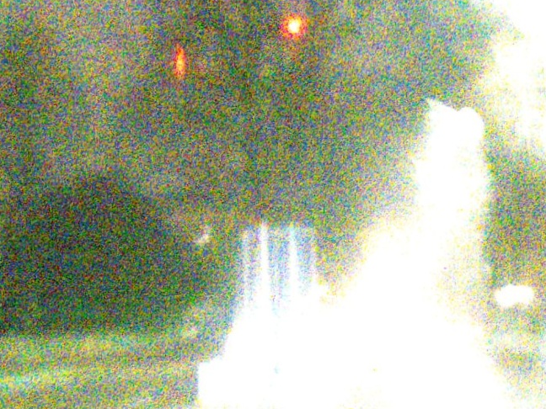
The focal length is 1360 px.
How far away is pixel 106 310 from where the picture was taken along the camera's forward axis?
57.0 m

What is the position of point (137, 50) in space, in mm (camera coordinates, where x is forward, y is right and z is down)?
(41584, -4005, -4346)

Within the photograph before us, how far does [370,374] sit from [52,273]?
3432 centimetres

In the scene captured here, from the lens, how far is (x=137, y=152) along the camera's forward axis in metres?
43.3

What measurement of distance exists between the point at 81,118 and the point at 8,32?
4.25 m

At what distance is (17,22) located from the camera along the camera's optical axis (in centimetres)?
5573

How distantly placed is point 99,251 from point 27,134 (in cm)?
559

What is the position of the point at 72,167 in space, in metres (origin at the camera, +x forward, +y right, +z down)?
(53.37, -7.67, -1.31)

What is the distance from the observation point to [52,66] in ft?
185

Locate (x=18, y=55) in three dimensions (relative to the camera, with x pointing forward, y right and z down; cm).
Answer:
(5512, -992, -555)

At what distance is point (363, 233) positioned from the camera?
25102 millimetres

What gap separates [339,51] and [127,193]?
20.7 metres

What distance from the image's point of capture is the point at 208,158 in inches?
1666

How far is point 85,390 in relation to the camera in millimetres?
28350

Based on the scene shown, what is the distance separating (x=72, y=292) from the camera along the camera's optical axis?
57.3m

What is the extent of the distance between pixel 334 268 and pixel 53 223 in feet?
119

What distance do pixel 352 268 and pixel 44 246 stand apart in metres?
34.7

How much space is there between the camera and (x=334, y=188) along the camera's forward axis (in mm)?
25121
